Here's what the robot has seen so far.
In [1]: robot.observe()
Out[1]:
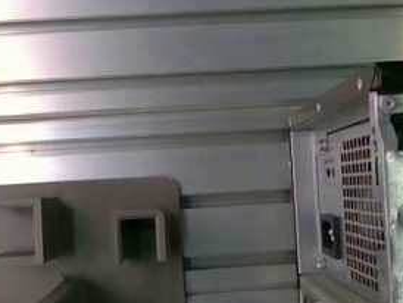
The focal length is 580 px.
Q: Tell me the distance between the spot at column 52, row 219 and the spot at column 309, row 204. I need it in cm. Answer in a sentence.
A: The distance from the spot at column 52, row 219 to the spot at column 309, row 204 is 16.0 centimetres.
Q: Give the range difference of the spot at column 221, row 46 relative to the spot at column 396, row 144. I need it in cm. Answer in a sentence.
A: Depth-wise, the spot at column 221, row 46 exceeds the spot at column 396, row 144 by 17.4 centimetres.
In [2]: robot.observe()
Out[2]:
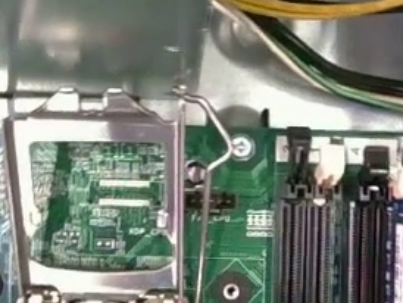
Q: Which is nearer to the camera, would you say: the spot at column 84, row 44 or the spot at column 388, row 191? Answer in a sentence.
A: Looking at the spot at column 84, row 44 and the spot at column 388, row 191, the camera sits closer to the spot at column 84, row 44.
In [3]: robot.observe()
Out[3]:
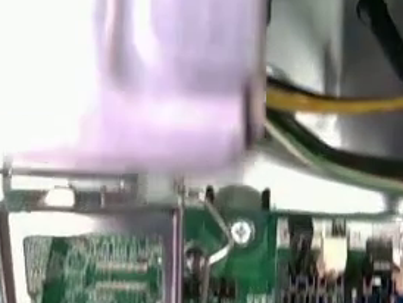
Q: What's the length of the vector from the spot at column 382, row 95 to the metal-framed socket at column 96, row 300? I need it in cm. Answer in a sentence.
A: Measured point to point, the spot at column 382, row 95 and the metal-framed socket at column 96, row 300 are 11.0 centimetres apart.
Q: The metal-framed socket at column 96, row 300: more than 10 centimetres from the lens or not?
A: Yes.
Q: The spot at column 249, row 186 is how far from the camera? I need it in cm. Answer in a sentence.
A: The camera sees the spot at column 249, row 186 at a depth of 18.3 centimetres.
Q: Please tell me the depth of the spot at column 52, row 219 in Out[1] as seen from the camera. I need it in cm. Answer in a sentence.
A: The distance from the camera to the spot at column 52, row 219 in Out[1] is 35.0 centimetres.
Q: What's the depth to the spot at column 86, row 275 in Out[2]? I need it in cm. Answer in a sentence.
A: The camera's distance to the spot at column 86, row 275 in Out[2] comes out to 16.7 centimetres.
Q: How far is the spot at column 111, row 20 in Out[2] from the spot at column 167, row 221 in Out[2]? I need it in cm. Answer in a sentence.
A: The actual distance between the spot at column 111, row 20 in Out[2] and the spot at column 167, row 221 in Out[2] is close to 9.1 centimetres.
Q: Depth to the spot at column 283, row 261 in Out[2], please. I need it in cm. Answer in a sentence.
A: Along the camera's viewing axis, the spot at column 283, row 261 in Out[2] is 17.3 centimetres out.
